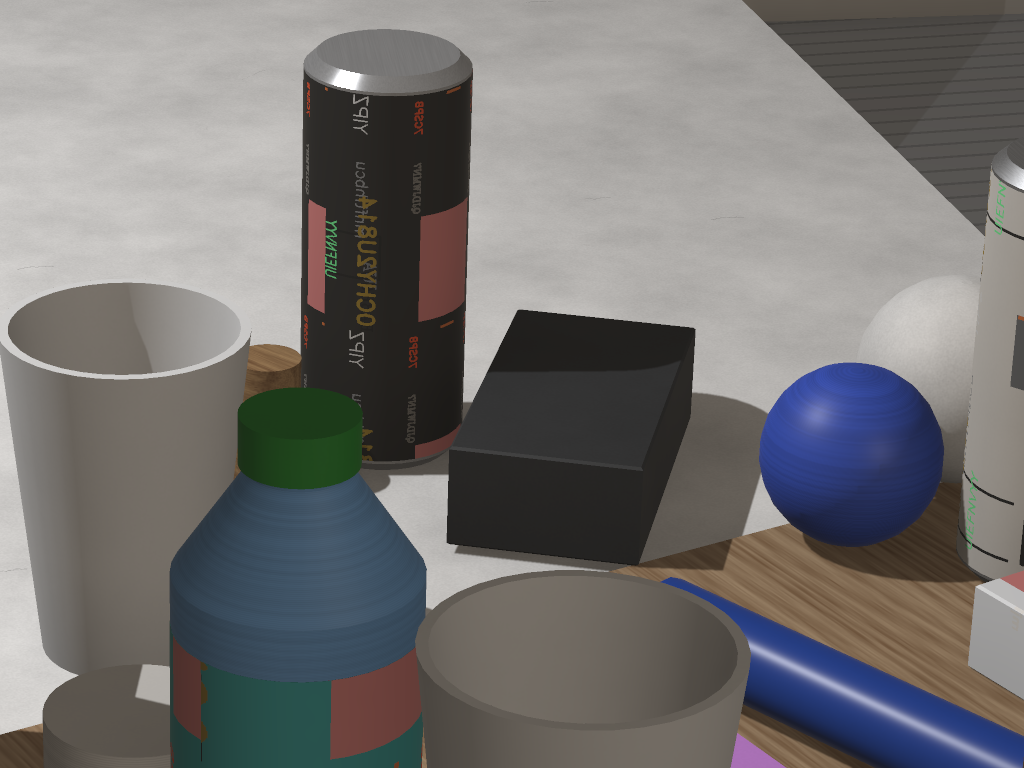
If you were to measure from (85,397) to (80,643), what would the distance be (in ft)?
0.271

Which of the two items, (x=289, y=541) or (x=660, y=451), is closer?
(x=289, y=541)

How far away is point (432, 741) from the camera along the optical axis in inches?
32.45

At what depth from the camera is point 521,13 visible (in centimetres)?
159.6

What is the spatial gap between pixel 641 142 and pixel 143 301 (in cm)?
44.0

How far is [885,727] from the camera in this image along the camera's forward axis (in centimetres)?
98.2

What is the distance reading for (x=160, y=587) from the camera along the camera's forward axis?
1.022m

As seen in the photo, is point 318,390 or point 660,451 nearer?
point 318,390

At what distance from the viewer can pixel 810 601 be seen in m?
1.089

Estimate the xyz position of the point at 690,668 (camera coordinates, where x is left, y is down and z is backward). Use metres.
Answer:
(-0.042, 0.067, -0.856)

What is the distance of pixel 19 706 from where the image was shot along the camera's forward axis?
40.19 inches

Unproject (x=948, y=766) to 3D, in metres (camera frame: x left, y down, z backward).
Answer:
(-0.116, 0.102, -0.968)

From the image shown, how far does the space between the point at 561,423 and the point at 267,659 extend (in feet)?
0.897

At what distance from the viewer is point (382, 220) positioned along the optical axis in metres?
1.129

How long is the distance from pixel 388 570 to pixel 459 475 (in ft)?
0.770

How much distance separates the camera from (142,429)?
0.994 meters

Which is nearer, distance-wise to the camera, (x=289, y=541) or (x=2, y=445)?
(x=289, y=541)
